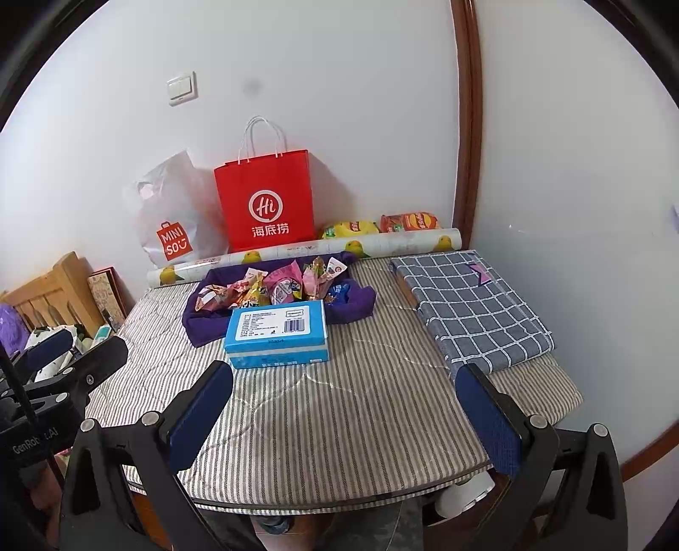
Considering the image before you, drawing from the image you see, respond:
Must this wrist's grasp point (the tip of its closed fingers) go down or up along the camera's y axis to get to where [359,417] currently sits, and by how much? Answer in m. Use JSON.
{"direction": "down", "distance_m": 0.131}

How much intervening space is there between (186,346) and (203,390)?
42.6 cm

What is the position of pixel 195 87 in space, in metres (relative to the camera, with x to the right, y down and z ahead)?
(-0.395, -0.529, 0.448)

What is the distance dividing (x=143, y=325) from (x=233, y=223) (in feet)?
1.115

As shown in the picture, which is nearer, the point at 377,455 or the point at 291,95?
the point at 377,455

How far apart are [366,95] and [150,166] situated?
64.6cm

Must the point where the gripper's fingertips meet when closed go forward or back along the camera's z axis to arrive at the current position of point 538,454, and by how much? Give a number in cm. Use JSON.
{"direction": "back", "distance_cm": 8.1}

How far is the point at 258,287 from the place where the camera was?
0.450 m

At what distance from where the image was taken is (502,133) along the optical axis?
1.641 ft

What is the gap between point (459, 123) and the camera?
611 millimetres

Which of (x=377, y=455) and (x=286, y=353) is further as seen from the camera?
(x=286, y=353)

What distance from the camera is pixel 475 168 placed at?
0.652 metres

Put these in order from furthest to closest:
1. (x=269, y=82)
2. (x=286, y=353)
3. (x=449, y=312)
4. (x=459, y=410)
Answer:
(x=269, y=82)
(x=449, y=312)
(x=286, y=353)
(x=459, y=410)

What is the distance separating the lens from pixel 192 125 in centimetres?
51.1

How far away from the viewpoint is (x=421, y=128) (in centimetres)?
62.0

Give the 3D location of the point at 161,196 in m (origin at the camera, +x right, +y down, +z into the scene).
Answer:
(-0.434, -0.219, 0.479)

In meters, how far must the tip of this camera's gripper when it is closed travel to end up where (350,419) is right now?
0.222

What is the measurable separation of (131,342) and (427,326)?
24.41 inches

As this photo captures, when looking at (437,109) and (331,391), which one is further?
(437,109)

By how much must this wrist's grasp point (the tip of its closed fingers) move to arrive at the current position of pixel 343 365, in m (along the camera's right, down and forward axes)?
(-0.004, 0.080, 0.253)

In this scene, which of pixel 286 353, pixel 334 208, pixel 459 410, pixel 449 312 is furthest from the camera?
pixel 334 208

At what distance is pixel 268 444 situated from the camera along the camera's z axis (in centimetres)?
27.7

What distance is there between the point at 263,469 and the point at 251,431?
59 millimetres

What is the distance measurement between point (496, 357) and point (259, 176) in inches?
23.56

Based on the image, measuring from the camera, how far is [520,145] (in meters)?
0.451

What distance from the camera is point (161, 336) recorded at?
443 mm

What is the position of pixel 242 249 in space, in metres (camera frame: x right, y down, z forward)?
(-0.271, -0.103, 0.648)
